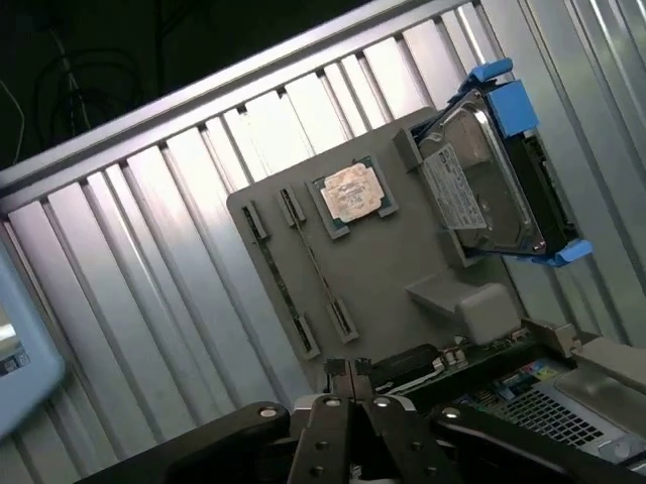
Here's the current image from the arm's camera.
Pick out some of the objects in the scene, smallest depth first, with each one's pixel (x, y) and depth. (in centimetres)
hard drive: [497, 194], 23.3 cm
light blue plastic frame: [22, 389], 32.5 cm
cpu processor: [359, 190], 34.4 cm

